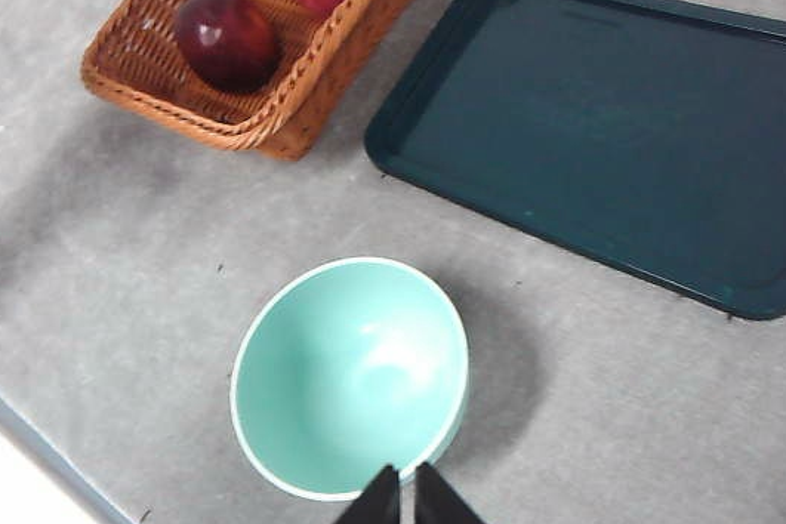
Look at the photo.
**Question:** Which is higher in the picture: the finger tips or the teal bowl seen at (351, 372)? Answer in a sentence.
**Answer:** In the picture, the teal bowl seen at (351, 372) appears higher than the finger tips.

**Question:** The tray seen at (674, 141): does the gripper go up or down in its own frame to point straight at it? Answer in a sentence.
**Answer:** Go up.

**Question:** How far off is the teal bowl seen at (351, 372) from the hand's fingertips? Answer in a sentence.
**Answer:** I estimate 249 millimeters.

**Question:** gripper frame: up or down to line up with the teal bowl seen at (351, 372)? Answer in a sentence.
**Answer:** Move down.

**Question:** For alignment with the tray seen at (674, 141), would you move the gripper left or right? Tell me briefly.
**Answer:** Right!

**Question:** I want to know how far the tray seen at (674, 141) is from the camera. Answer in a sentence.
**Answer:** It's about 358 millimeters away.

